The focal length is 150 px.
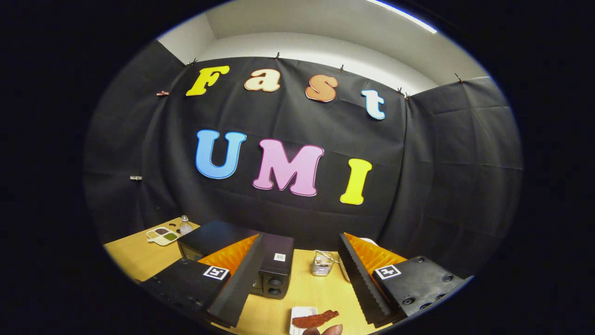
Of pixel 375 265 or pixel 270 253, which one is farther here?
pixel 270 253

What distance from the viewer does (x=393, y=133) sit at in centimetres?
83.3

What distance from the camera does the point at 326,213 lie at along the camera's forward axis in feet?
2.635

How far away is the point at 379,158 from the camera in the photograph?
81.9 centimetres

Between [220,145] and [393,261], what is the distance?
928 mm

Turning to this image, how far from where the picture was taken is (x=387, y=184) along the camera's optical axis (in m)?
0.824

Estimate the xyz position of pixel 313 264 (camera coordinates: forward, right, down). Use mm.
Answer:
(504, 44, 417)

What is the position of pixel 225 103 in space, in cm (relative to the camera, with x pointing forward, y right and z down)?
(77.4, -48.5, -51.0)

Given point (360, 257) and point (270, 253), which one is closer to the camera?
point (360, 257)

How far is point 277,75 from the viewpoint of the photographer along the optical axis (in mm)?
788

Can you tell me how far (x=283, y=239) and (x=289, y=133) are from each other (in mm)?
603

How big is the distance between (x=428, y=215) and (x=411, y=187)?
0.239m

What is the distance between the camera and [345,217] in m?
0.808

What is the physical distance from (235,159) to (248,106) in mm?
375

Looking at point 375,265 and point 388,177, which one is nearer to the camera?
point 375,265

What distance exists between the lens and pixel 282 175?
79.9 cm

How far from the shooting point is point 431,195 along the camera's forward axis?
2.118ft

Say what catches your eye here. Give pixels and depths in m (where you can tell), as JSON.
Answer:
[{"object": "small white plate", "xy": [300, 312]}, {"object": "small wire basket", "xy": [323, 263]}, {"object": "small clear bottle", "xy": [185, 225]}, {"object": "wooden table", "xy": [320, 291]}, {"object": "black toaster oven", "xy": [274, 270], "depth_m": 0.288}]
